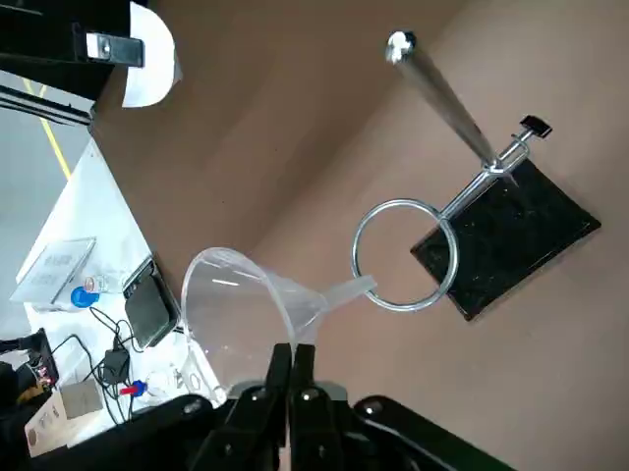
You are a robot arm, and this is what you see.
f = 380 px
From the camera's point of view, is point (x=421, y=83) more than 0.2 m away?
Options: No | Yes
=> No
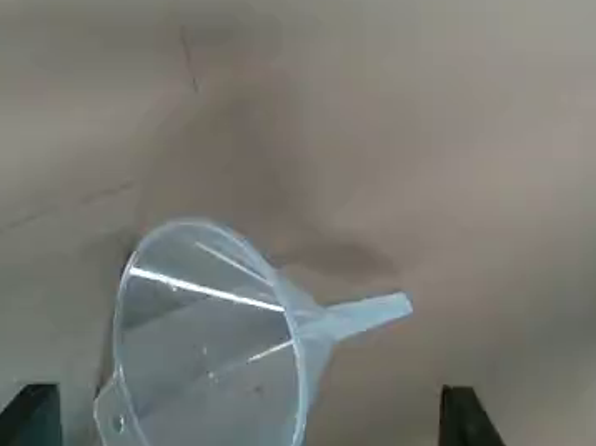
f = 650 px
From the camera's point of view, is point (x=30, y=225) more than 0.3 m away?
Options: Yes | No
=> No
